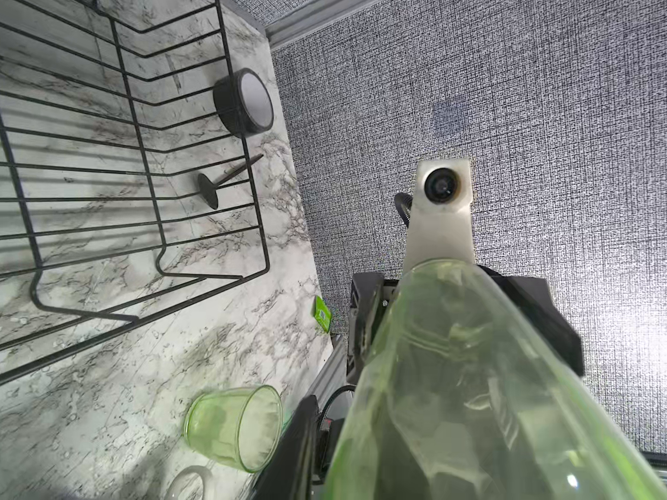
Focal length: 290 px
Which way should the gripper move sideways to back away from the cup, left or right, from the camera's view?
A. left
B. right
B. right

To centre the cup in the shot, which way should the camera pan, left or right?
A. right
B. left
B. left

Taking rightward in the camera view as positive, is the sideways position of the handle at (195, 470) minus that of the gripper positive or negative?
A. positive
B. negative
B. negative

